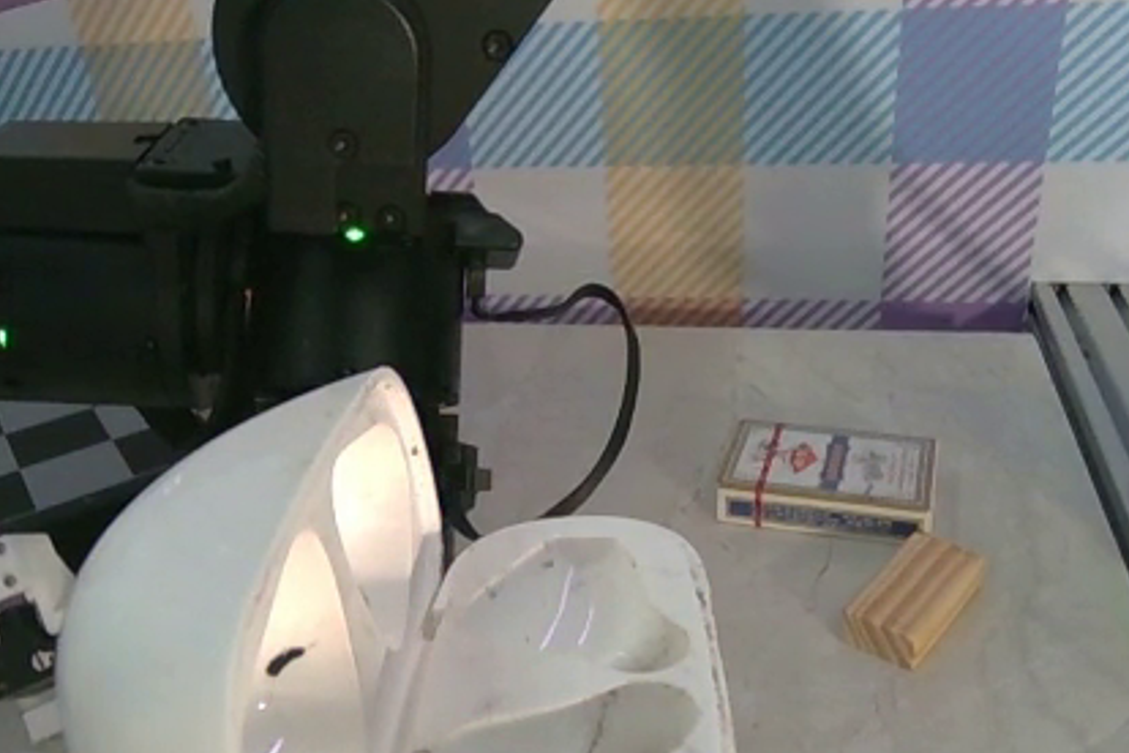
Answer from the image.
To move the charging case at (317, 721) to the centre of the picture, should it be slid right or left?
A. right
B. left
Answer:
A. right
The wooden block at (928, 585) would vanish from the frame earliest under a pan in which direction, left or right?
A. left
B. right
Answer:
A. left
